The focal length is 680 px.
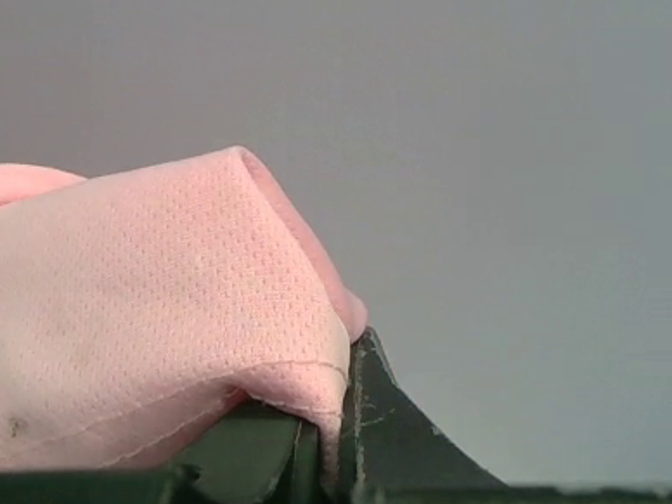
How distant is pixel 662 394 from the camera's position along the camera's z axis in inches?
23.90

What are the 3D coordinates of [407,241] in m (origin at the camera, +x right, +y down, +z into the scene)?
(0.053, -0.008, 0.497)

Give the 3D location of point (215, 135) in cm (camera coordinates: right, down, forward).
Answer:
(-7.8, -7.6, 44.5)

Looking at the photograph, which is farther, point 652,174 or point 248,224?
point 652,174

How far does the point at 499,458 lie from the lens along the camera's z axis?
0.65 m

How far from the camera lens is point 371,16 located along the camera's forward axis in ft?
1.31

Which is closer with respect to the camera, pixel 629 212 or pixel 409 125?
pixel 409 125

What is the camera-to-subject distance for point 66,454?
105mm

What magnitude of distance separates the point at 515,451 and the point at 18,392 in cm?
60.5

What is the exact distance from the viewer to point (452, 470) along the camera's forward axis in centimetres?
7.7

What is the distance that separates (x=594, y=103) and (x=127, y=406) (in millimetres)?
409

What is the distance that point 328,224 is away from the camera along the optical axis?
1.596ft

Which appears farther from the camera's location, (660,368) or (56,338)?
(660,368)

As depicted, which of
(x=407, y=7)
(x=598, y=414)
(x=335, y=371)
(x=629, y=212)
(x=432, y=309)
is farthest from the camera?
(x=598, y=414)

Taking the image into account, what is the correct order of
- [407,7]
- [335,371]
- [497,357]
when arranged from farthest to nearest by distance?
[497,357]
[407,7]
[335,371]

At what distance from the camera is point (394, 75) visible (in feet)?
1.38

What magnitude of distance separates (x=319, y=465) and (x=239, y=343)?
2.3 cm

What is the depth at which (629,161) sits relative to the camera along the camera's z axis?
46.1 centimetres

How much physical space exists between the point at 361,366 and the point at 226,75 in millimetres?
339

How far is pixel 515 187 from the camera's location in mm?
472

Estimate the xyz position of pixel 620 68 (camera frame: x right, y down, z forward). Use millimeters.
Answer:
(184, -119, 420)

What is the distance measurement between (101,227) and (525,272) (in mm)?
445

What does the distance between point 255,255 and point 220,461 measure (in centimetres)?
3.6
